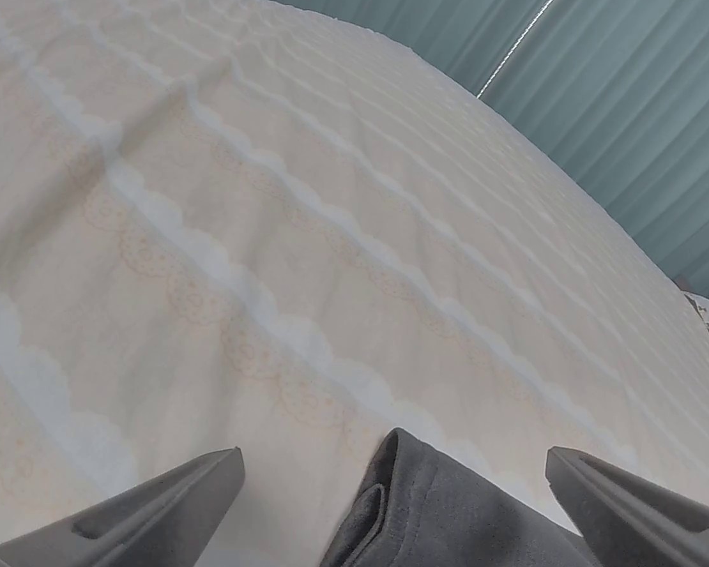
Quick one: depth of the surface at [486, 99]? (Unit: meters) 1.292 meters
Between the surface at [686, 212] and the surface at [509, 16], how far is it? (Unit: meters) 1.182 meters
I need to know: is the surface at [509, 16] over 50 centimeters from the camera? yes
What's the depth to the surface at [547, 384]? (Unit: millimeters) 177 millimeters
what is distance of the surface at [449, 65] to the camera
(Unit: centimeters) 128.6 centimeters
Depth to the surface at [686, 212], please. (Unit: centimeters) 104.7 centimeters
